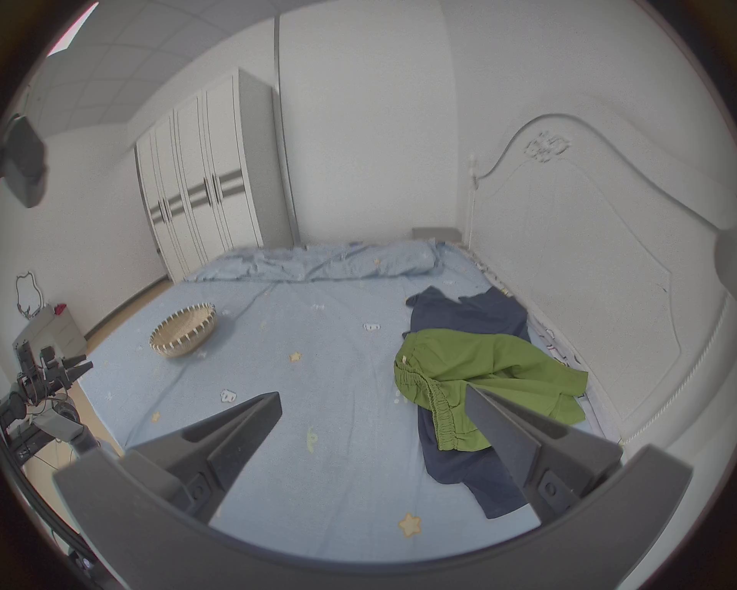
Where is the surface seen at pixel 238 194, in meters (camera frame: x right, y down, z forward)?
(-0.997, -0.778, 1.266)

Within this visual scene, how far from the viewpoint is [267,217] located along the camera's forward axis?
149.7 centimetres

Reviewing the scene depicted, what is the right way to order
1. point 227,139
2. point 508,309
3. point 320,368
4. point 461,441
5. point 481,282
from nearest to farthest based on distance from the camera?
point 461,441 → point 320,368 → point 508,309 → point 481,282 → point 227,139

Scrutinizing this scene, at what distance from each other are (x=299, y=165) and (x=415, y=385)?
6.497 ft

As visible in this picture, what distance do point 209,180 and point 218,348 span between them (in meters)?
1.528

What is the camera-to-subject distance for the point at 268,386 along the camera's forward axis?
1.364 ft

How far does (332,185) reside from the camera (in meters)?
1.669

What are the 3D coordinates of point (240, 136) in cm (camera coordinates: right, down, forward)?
(-92.2, -114.8, 104.1)

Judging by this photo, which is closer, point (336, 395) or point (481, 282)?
point (336, 395)

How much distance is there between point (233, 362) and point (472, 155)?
1.552m

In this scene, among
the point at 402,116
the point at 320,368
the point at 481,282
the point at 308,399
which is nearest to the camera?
the point at 308,399

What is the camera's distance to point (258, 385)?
0.418 meters

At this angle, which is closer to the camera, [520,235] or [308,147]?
[520,235]

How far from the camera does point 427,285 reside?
798 mm

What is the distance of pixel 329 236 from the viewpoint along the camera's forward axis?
1.911 meters

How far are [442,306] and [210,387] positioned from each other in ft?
2.322

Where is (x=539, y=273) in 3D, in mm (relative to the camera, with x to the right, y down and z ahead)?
(564, -72, 523)

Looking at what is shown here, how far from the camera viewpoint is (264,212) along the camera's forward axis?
1454 millimetres

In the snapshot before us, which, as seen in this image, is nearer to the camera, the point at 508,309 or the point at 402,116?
the point at 508,309

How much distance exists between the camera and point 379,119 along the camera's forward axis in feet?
4.397

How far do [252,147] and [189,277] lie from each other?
1074 millimetres

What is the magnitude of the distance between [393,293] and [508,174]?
0.699m

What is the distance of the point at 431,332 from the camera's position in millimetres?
457
